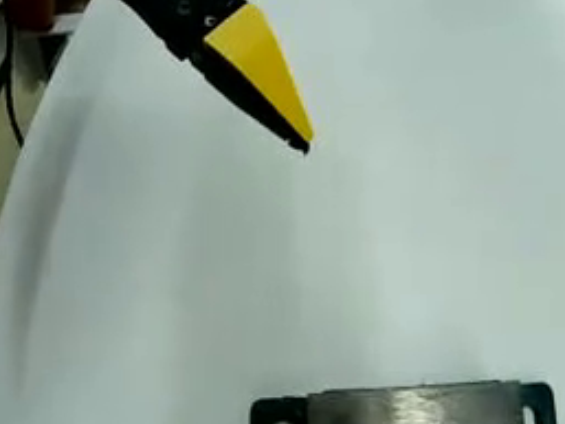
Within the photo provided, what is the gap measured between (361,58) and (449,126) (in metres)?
0.08

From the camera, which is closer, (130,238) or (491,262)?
(491,262)

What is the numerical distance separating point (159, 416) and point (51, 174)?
0.588ft

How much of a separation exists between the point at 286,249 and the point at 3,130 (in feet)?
5.15

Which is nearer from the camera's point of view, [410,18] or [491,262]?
[491,262]

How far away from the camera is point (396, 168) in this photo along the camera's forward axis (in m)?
0.25

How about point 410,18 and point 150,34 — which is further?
point 150,34

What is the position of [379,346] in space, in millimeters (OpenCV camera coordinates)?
(44, 61, 204)

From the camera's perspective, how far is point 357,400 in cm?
15.4

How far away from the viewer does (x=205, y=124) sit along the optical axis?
0.29 metres

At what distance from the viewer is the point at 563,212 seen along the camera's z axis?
223 mm

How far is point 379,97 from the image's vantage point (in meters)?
0.28

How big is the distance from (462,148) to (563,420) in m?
0.16

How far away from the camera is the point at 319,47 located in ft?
1.01

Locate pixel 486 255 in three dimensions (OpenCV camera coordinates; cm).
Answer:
(10.2, 2.1, 21.8)

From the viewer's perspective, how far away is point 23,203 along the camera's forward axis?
28.2cm

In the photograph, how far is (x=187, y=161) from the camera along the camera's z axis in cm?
27.4

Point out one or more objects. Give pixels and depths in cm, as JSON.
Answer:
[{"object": "vise", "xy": [427, 414], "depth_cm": 14.7}]
